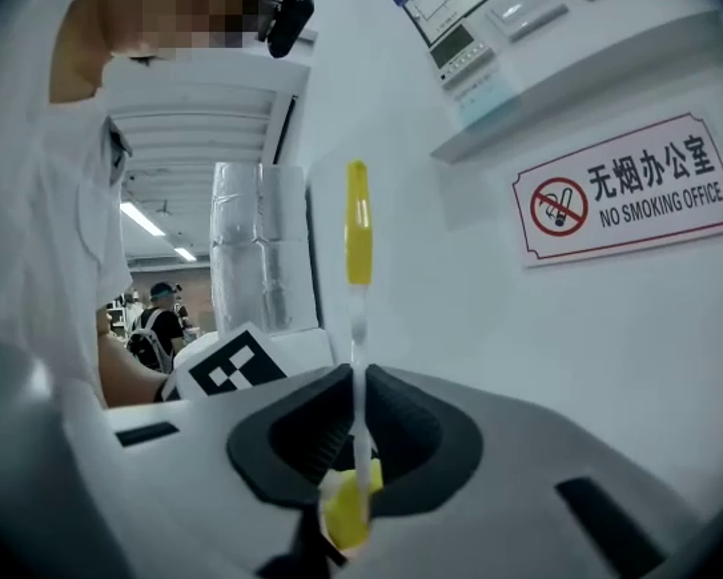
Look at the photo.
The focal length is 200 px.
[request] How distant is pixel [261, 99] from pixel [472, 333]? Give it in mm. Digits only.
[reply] 1969
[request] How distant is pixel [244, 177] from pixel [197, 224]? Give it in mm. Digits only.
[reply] 3444
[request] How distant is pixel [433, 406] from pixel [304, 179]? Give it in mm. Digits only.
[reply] 989
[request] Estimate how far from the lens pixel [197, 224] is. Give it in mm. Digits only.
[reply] 2888
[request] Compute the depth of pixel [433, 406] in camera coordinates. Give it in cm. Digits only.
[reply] 6.7
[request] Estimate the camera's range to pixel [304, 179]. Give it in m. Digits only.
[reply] 0.830
